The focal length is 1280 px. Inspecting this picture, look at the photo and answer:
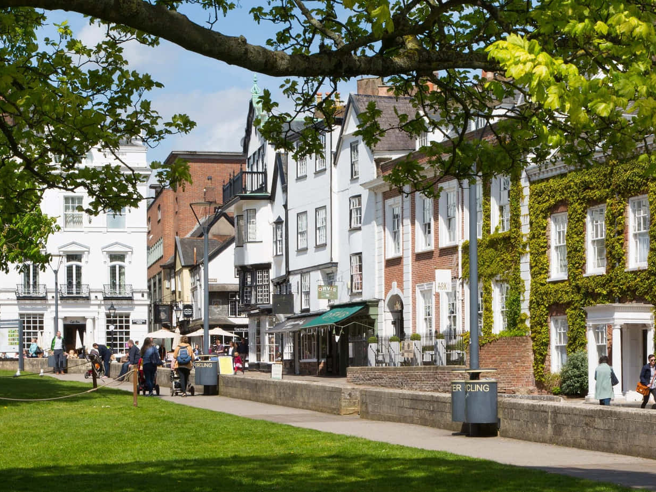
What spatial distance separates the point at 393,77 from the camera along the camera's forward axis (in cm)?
1341

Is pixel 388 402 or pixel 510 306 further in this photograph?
pixel 510 306

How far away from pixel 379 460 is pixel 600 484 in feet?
11.9

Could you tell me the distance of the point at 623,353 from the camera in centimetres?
3497

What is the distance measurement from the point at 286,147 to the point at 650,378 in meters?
17.5

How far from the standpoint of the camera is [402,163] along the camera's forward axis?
14.1 m

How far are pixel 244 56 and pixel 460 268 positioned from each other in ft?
113

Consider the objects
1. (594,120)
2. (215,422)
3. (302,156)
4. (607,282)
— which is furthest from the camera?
(607,282)

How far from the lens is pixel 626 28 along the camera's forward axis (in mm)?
8804

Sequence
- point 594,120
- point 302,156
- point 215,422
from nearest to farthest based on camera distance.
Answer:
point 594,120 → point 302,156 → point 215,422

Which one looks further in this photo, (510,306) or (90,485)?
(510,306)

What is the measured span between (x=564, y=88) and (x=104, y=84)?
27.6 ft

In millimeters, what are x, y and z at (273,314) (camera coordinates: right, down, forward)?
(-2778, 3471, 65003)

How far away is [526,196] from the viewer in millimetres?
39443

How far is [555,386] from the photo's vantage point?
122 feet

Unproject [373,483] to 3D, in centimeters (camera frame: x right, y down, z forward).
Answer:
(48, 249, 1345)

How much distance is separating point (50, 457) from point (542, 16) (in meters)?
10.2

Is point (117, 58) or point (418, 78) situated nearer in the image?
point (418, 78)

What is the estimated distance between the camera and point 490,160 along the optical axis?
533 inches

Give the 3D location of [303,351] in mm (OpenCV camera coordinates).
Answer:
(-1105, 4862, 59194)

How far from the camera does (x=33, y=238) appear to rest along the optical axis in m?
40.8

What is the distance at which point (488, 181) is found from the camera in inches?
570

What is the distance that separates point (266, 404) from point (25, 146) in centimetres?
1809
